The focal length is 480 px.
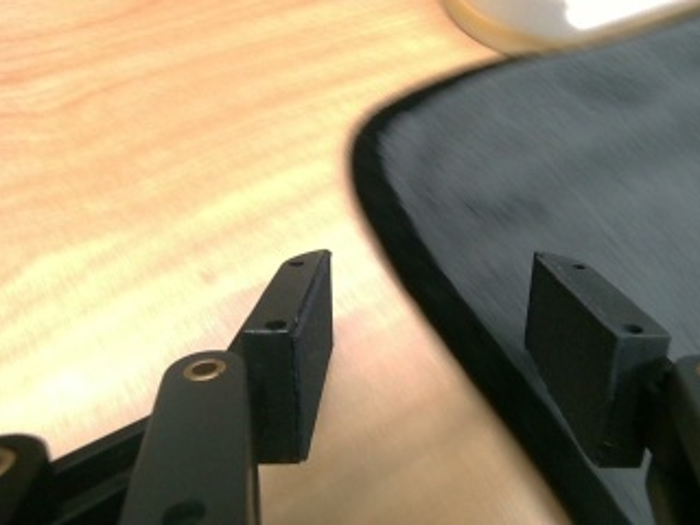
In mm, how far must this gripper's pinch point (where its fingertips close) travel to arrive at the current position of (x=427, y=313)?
8

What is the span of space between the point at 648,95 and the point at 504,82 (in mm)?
57

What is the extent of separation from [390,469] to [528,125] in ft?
0.38

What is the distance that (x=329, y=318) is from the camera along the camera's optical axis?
11.2 cm

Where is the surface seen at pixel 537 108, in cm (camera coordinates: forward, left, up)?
(15.8, -6.4, 5.3)

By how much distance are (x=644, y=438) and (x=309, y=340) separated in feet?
0.18

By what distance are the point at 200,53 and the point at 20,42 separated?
0.05 m

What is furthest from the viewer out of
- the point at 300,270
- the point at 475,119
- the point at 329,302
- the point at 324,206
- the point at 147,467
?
the point at 475,119

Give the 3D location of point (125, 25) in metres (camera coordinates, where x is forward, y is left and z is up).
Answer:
(0.161, 0.073, 0.078)

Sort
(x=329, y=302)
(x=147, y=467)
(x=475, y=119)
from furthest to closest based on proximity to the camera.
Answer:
(x=475, y=119) → (x=329, y=302) → (x=147, y=467)

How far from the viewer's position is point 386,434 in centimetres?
10.4

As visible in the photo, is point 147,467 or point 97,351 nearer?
point 147,467

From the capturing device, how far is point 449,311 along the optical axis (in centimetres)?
11.9

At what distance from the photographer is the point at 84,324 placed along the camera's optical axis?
111 millimetres

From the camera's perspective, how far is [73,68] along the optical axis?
5.86 inches

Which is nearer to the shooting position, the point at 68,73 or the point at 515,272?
the point at 515,272

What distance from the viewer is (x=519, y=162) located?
0.15 meters

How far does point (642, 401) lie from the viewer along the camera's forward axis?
0.07 meters

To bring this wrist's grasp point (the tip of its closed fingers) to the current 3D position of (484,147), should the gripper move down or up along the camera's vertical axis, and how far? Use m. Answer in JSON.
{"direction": "up", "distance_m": 0.044}

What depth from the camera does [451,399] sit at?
0.11m

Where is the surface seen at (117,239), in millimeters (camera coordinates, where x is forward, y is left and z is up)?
(122, 58, 6)

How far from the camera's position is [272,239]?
0.412ft

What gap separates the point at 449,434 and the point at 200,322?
0.205 feet

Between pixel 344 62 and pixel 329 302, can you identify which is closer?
pixel 329 302

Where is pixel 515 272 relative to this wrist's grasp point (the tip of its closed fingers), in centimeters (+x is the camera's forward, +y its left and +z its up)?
(1.4, -2.7, 0.5)

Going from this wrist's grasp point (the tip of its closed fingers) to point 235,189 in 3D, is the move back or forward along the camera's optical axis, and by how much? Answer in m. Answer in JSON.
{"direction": "forward", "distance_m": 0.020}
